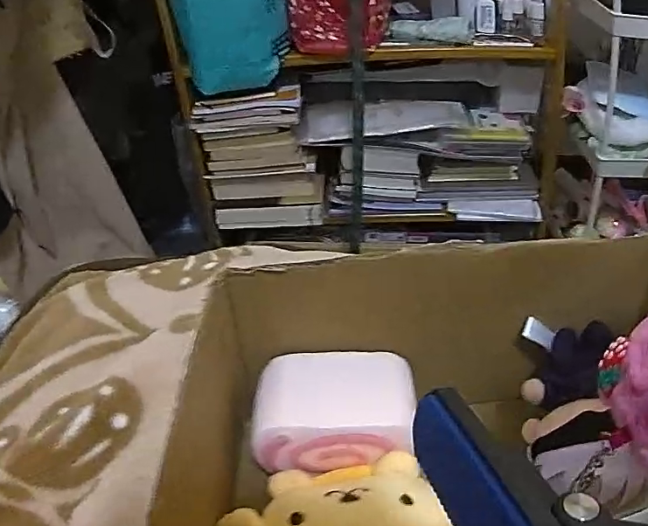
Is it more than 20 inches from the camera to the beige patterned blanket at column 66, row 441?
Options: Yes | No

No

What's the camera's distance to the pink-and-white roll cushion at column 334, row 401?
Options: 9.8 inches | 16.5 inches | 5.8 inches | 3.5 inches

9.8 inches

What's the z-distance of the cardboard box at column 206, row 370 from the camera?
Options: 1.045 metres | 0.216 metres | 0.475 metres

0.216 metres

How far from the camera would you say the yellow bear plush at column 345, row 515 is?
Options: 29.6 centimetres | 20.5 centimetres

20.5 centimetres

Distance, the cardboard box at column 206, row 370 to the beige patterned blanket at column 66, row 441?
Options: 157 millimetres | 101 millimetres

157 millimetres

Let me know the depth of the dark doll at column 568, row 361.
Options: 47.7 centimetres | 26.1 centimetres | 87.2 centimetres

26.1 centimetres

